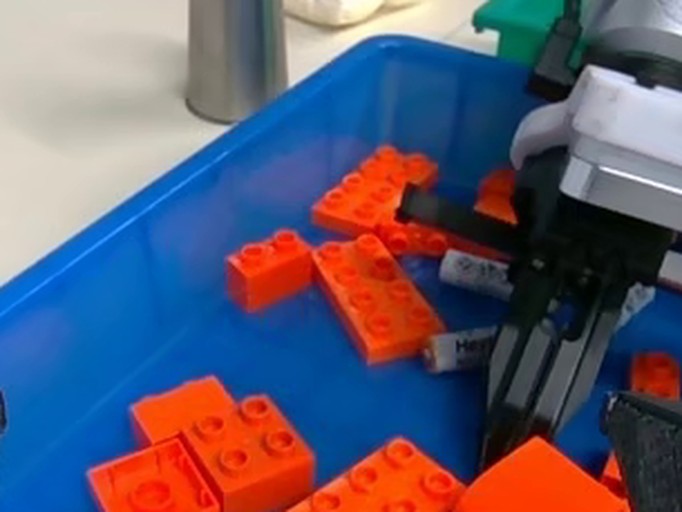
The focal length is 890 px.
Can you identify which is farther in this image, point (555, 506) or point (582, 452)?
point (582, 452)

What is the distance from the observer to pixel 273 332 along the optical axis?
32.5 cm

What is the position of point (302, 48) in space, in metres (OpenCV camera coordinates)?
(-0.025, -0.127, 0.560)

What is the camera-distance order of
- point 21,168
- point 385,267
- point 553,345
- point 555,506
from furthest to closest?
point 21,168 → point 385,267 → point 553,345 → point 555,506

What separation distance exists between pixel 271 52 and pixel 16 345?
256 millimetres

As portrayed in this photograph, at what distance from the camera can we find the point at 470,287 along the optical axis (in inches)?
13.64

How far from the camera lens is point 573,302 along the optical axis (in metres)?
0.292

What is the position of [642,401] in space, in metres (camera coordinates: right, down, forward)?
(0.033, 0.016, 0.101)

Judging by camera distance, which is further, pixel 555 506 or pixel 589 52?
pixel 589 52

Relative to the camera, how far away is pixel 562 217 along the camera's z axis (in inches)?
11.20

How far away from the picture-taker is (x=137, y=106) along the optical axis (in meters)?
0.485

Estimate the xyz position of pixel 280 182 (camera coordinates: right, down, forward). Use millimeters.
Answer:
(-25, -29, 355)

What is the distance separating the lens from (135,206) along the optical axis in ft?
0.936

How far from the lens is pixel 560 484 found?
240mm

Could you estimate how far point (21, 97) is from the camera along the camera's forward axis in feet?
1.609

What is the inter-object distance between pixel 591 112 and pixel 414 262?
5.14 inches

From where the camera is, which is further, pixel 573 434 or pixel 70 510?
pixel 573 434

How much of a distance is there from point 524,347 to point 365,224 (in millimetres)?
108

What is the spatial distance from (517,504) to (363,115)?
0.712 ft

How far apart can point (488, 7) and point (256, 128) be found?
12.8 cm

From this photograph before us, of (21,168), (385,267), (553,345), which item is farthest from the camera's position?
(21,168)

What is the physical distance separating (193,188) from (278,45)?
7.20 inches

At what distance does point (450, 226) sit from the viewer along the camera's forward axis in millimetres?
315
